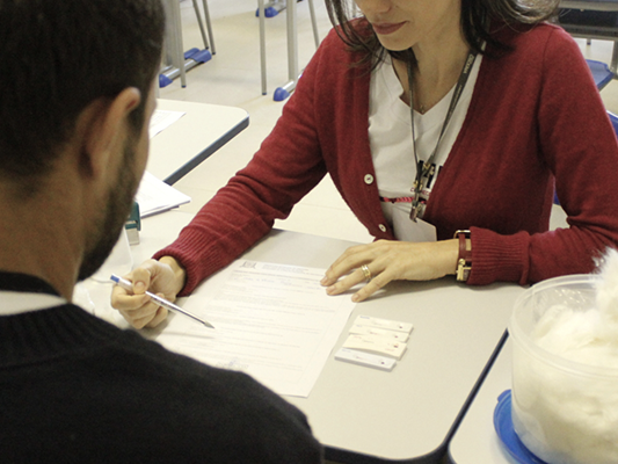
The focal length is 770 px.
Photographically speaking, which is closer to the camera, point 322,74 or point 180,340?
point 180,340

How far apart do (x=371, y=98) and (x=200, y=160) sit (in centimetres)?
51

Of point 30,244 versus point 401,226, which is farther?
point 401,226

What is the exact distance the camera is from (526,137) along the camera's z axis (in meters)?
1.29

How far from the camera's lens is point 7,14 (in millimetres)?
470

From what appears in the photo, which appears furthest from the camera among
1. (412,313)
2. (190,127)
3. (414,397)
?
(190,127)

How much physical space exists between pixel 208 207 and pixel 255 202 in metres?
0.09

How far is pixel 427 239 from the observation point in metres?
1.41

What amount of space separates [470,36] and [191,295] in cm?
65

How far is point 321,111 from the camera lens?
1.43m

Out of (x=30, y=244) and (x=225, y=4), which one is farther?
(x=225, y=4)

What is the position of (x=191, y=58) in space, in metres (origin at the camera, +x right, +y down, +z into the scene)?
(-0.76, -1.13, 4.95)

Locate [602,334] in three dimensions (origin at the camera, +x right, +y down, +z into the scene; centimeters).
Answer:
(28, 10, 75)

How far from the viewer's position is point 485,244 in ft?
3.94

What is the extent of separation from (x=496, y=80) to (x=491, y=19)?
0.11 m

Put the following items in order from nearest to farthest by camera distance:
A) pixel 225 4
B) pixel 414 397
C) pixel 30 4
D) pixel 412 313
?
pixel 30 4, pixel 414 397, pixel 412 313, pixel 225 4

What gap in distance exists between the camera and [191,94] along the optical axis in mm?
4398

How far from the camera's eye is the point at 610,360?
2.42 ft

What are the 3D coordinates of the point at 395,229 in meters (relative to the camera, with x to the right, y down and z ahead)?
(0.17, -0.01, 1.49)

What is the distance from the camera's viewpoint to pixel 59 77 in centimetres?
50

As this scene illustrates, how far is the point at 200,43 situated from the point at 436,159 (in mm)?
4376

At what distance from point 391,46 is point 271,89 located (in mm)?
3227

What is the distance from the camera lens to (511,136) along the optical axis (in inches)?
50.9
